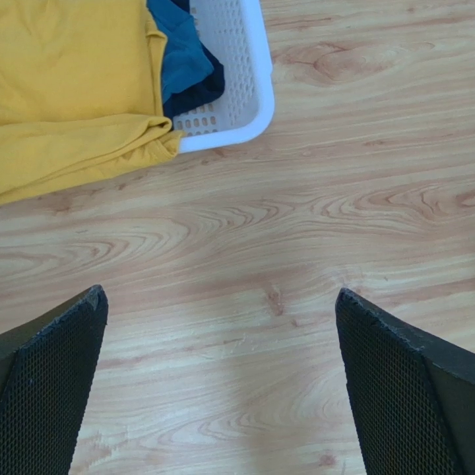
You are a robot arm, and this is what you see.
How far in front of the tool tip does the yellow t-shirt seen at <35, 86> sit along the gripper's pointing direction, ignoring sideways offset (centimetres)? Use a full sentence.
Counting only the direction the gripper points, the yellow t-shirt seen at <35, 86> is ahead of the jaw tips by 26.3 centimetres.
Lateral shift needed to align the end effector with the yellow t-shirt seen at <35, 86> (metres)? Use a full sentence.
The TCP must translate sideways to align with the yellow t-shirt seen at <35, 86>, by 0.166 metres left.
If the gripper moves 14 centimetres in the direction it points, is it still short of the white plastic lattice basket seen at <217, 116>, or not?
Yes.
